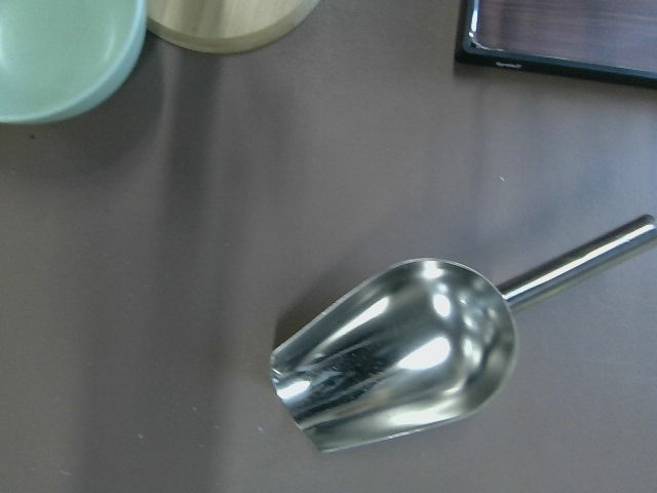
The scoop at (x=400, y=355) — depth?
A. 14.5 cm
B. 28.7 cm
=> B. 28.7 cm
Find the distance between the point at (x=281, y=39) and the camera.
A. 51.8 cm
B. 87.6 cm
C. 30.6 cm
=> C. 30.6 cm
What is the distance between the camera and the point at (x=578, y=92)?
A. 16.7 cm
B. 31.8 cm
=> B. 31.8 cm
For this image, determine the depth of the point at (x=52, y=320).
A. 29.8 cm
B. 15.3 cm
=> A. 29.8 cm
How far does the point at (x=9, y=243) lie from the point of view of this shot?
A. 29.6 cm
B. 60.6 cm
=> A. 29.6 cm
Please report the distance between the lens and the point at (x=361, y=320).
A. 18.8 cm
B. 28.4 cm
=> B. 28.4 cm
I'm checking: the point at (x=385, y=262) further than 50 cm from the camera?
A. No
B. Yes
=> A. No
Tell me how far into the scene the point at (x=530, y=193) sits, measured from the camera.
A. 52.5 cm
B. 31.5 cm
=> B. 31.5 cm
